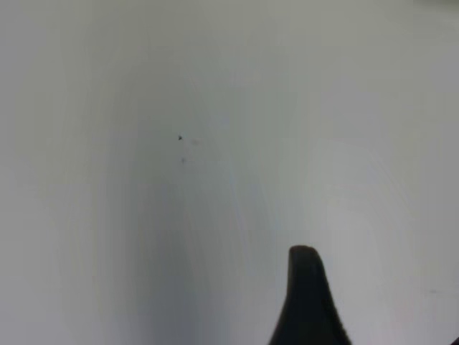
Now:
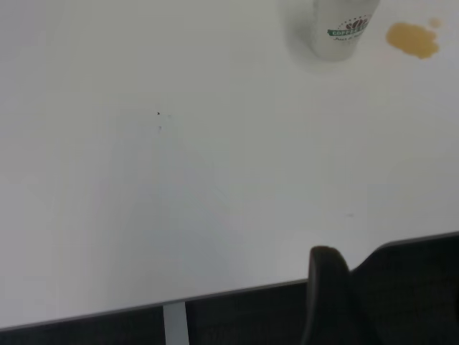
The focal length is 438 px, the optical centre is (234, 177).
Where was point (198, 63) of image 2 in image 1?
[225, 55]
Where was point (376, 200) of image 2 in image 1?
out of view
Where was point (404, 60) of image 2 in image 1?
out of view
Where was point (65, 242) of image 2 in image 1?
[77, 323]
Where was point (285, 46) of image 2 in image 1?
[351, 22]
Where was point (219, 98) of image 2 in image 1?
[256, 114]
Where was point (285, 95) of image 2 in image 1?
[348, 109]
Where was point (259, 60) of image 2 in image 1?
[312, 47]
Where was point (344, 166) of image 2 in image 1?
[426, 219]
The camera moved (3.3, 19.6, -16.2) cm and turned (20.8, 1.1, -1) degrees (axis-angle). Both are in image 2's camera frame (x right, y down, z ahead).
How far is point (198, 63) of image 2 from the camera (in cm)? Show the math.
In image 1: (225, 55)
Lens distortion: small
With the camera's turn undone = (225, 55) rotated by (-20.8, -1.1, 1) degrees = (218, 217)
Disparity in y = 217 - 63 = 154 px
Pixels from centre = 217 - 177 = 40 px
Depth = (focal length × move down - pixels from centre × move ahead) / disparity = (438 × 19.6 - 40 × (-16.2)) / 154 = (8584.8 - (-648)) / 154 = 9232.8 / 154 = 60.0 cm
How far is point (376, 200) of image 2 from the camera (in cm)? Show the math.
In image 1: out of view, so can't triangulate
Estimated depth ≈ 50.9 cm
